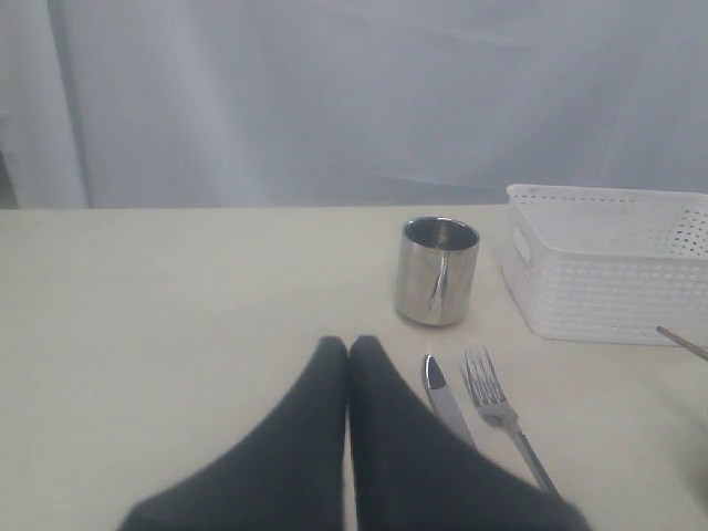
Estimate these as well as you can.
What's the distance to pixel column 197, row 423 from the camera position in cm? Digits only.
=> 38.0
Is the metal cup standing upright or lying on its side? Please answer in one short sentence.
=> The metal cup is standing upright.
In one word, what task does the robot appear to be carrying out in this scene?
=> Tidying
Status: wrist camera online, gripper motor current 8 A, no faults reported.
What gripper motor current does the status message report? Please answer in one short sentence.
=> The reported gripper motor current is 8 A.
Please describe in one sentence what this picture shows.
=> A dark two-fingered gripper is positioned over a pale table holding a knife, a fork, a shiny metal cup and a white perforated basket, with a pale curtain-like backdrop behind.
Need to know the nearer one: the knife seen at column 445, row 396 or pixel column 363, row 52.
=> knife seen at column 445, row 396
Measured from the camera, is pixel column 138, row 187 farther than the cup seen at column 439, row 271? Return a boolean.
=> True
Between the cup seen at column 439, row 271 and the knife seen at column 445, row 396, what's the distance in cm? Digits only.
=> 10.3
